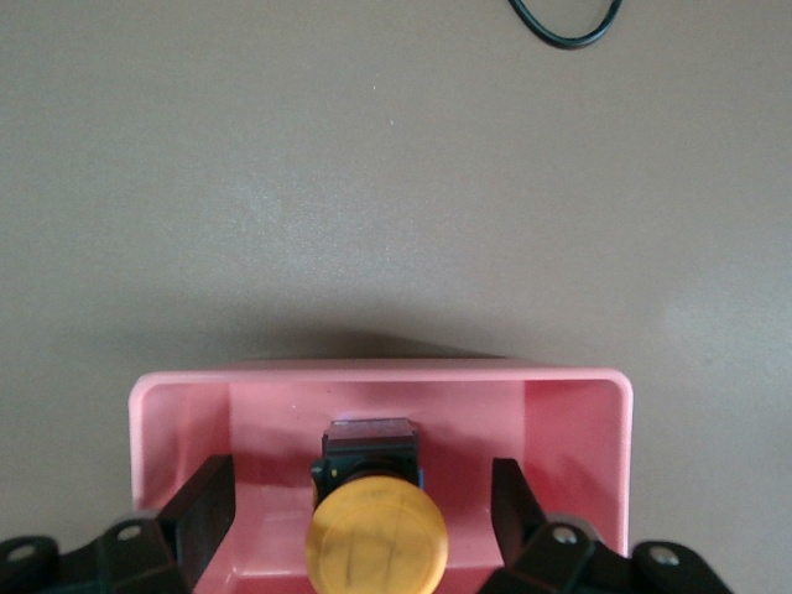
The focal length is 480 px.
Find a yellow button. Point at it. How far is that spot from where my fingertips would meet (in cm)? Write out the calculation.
Where the fingertips would meet: at (367, 473), depth ≈ 16.4 cm
Yellow button: at (378, 535), depth ≈ 12.6 cm
Ahead = object depth - fingertip depth = 12.6 - 16.4 = -3.8 cm
Right of the fingertips ≈ 0.5 cm
Down from the fingertips ≈ 0.3 cm
Distance = √(ahead² + right² + down²) = √((-3.8)² + 0.5² + 0.3²) = 3.8 cm
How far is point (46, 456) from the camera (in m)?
0.20
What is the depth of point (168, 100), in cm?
19.6
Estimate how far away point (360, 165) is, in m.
0.20
